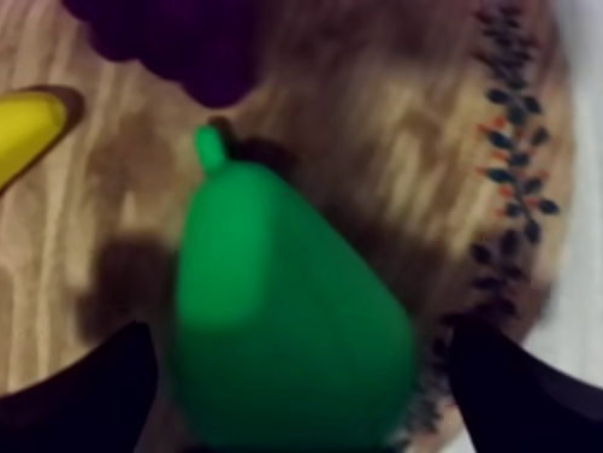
Prompt: i need the depth for the spot at pixel 382,215
In mm, please.
Response: approx. 139 millimeters

Prompt: Would you say the pear seen at 284,315 is behind the spot at pixel 398,145, depth-wise, from the camera's view?
Response: no

Prompt: Checking: how far is the spot at pixel 562,203 from my camera right now in mm?
Response: approx. 134 millimeters

Prompt: Could you tell me how far apart the spot at pixel 488,81 and the pear seen at 284,315 really are in mm?
Response: approx. 92 millimeters

Prompt: Tell me which of the spot at pixel 236,186 and the spot at pixel 488,81 is more distant from the lens.
Response: the spot at pixel 488,81

Prompt: The spot at pixel 165,380 and the spot at pixel 382,215: distance in mm?
Response: approx. 89 millimeters

Prompt: Please report the distance between the lens and the spot at pixel 165,380. In mm, please.
Response: approx. 146 millimeters

